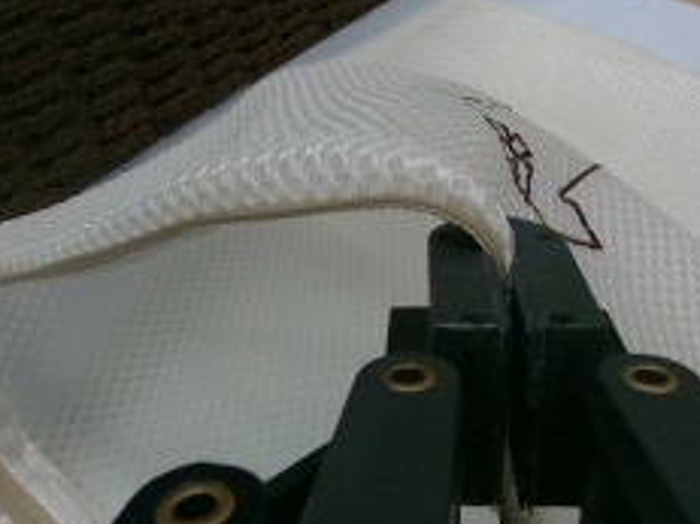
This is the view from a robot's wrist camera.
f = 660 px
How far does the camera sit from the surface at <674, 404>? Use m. The depth is 0.062 m.
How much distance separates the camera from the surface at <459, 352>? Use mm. Looks like 77 mm.
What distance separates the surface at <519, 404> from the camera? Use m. It's roughly 0.080 m from the lens.
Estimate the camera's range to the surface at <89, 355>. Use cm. 22.3 cm from the camera.
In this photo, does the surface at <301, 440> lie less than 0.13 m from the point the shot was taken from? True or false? False
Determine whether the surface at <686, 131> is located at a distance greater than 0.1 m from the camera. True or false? True
